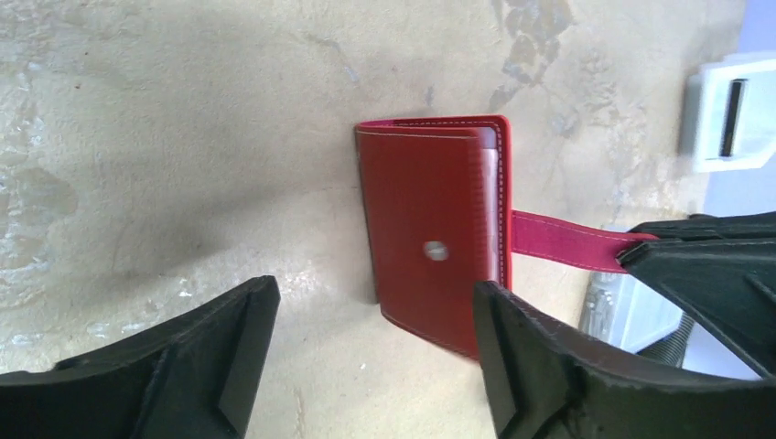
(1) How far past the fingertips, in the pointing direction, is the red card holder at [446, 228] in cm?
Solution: Counting only the direction the gripper points, the red card holder at [446, 228] is ahead of the jaw tips by 3 centimetres.
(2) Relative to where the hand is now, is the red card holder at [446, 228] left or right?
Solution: Compared with the jaws, the red card holder at [446, 228] is off to the right.
